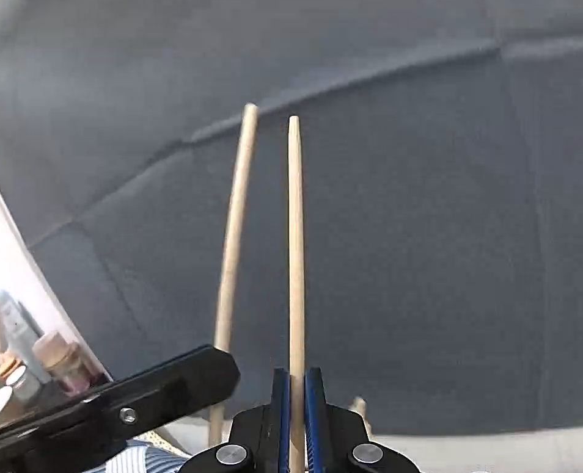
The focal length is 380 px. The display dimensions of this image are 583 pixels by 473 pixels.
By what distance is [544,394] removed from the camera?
231 mm

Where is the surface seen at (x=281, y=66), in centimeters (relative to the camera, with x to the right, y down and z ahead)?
(-0.6, -10.2, 20.8)

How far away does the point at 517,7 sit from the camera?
5.55 inches

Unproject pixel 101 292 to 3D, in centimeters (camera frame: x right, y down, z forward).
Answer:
(-22.7, 6.0, 40.5)

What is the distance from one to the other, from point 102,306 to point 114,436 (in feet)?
1.235

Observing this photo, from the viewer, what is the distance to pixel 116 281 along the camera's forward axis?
0.378 meters

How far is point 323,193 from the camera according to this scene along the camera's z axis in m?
0.235

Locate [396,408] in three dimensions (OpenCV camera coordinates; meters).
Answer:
(0.094, 0.150, 0.300)

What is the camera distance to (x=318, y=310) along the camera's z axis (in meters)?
0.280

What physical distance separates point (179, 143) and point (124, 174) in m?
0.072

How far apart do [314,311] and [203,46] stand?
0.207 m

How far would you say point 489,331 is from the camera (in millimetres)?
229

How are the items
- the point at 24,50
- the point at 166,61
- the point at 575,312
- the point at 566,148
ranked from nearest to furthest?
the point at 566,148 → the point at 575,312 → the point at 166,61 → the point at 24,50

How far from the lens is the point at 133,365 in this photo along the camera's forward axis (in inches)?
18.14

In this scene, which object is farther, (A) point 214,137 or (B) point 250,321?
(B) point 250,321

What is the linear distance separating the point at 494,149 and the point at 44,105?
0.385m

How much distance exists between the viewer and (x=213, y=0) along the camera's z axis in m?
0.202

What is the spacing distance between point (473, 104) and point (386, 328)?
0.544ft

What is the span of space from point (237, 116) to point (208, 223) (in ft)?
0.291

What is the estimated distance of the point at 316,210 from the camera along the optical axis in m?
0.243

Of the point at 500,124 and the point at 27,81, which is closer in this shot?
the point at 500,124

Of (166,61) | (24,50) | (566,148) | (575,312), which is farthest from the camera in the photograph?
(24,50)

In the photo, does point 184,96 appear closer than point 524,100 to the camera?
No
